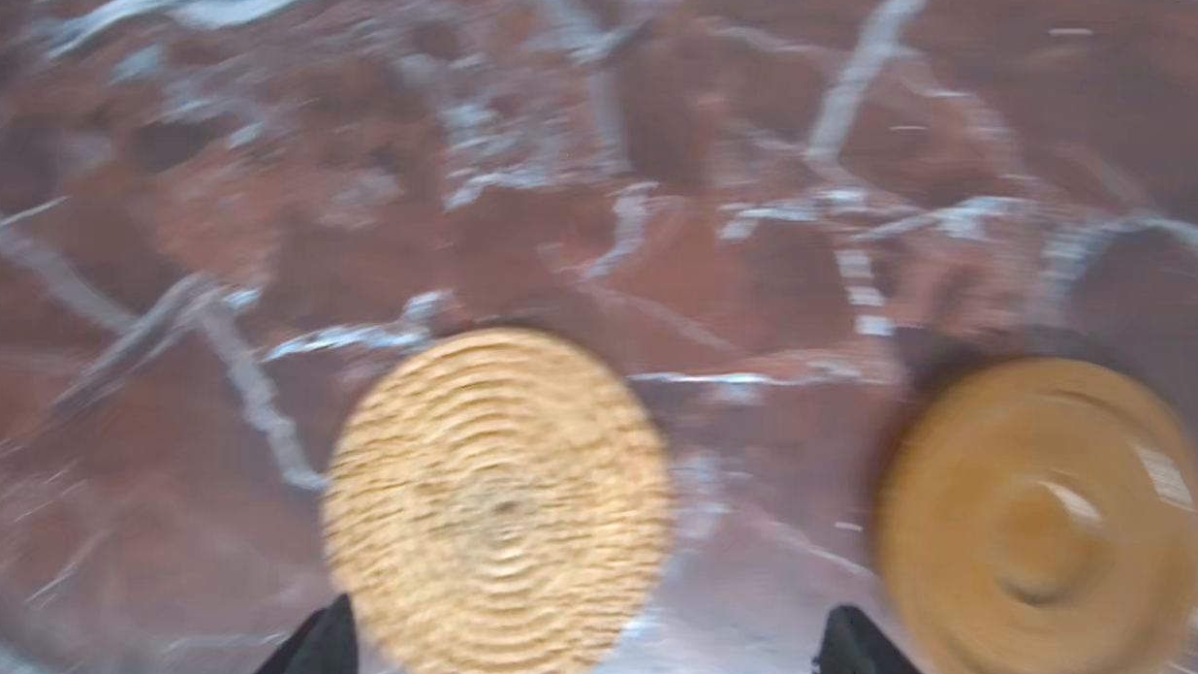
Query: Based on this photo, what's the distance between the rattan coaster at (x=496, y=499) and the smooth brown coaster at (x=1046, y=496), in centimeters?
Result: 17.6 centimeters
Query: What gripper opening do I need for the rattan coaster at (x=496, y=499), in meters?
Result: Around 0.106 meters, I'd say.
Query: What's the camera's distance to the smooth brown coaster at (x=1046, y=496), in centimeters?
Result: I'd estimate 20.9 centimeters.
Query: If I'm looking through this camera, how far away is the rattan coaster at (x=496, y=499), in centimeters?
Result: It's about 20.5 centimeters away.
